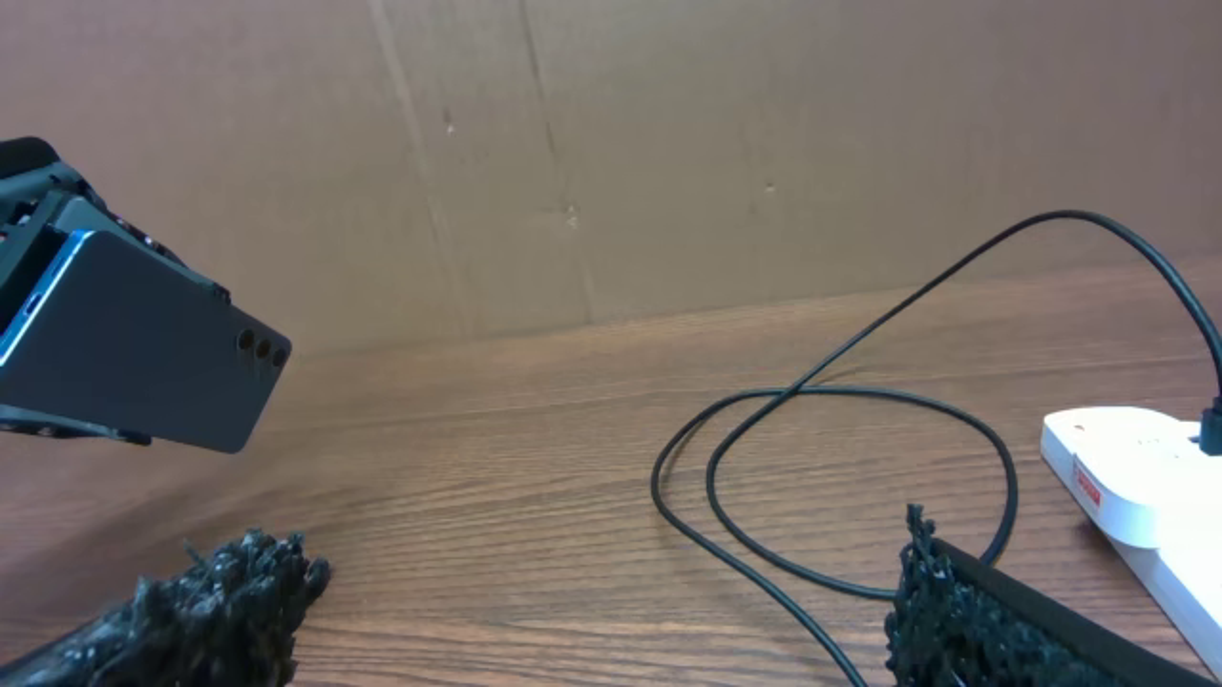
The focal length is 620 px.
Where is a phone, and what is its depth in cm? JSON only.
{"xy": [138, 355], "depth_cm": 28.3}
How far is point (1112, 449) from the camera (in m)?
0.280
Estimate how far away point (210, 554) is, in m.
0.432
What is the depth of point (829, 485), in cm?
36.7
